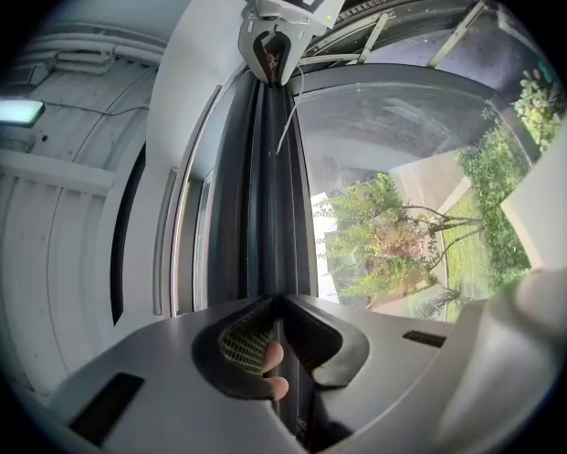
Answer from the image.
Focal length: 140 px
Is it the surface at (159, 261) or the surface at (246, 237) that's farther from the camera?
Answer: the surface at (159, 261)
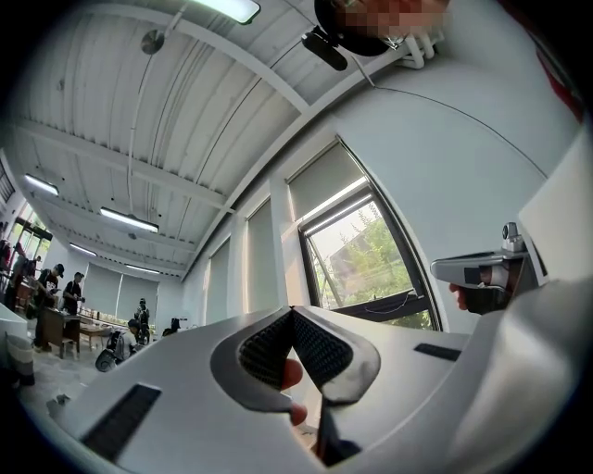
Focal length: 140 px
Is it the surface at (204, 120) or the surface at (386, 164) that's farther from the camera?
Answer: the surface at (204, 120)
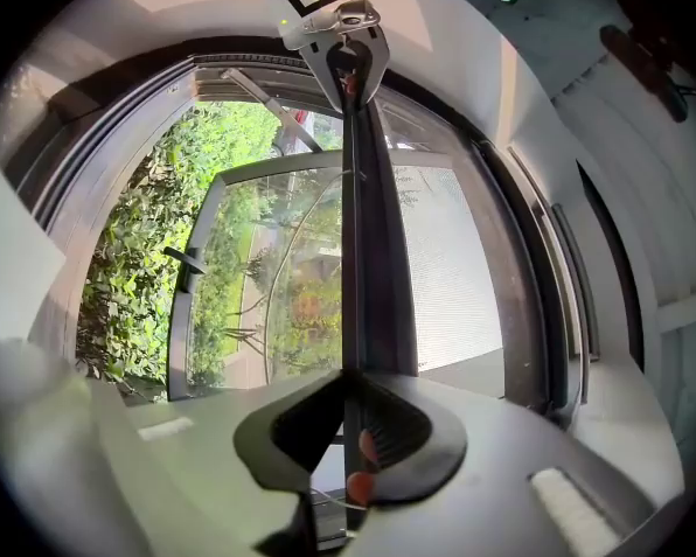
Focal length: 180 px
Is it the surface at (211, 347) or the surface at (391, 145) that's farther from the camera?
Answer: the surface at (391, 145)
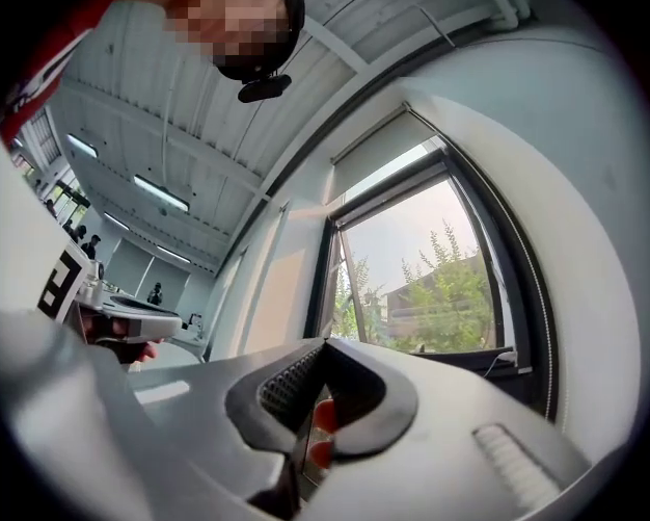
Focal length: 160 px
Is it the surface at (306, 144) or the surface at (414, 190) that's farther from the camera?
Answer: the surface at (306, 144)
